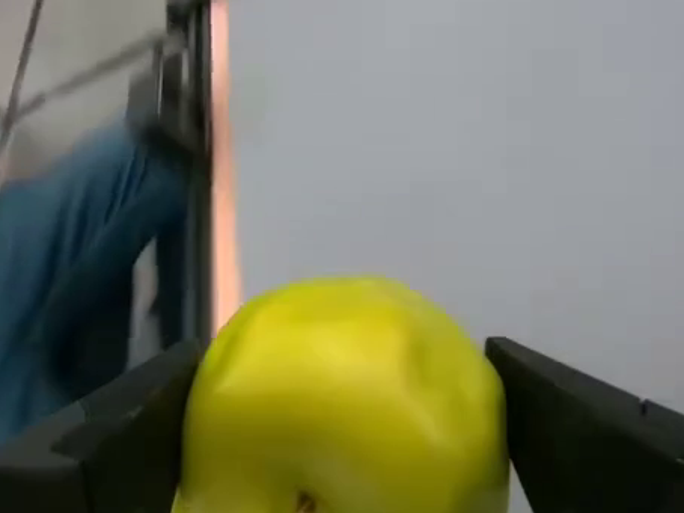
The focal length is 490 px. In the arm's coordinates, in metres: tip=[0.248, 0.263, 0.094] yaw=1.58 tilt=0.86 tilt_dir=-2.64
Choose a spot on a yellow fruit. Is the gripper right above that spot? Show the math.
Yellow fruit: at (344, 399)
Where the gripper would land: (337, 356)
Offset right in the picture ≈ 0.012 m
Offset up in the picture ≈ -0.013 m
Picture right, in the arm's axes = (cos(yaw), sin(yaw)) = (cos(1.58), sin(1.58)) = (-0.009, 1.000)
Picture up, in the arm's axes = (-sin(yaw), cos(yaw)) = (-1.000, -0.009)
Move = offset right · picture right + offset up · picture up = 0.012 · (-0.009, 1.000) + (-0.013) · (-1.000, -0.009) = (0.013, 0.012) m
Goal = tip + move = (0.248, 0.263) + (0.013, 0.012) = (0.261, 0.275) m
Distance to move = √(0.013² + 0.012²) = 0.018 m
Lined up (within 0.02 m)? 0.018 < 0.02, so yes
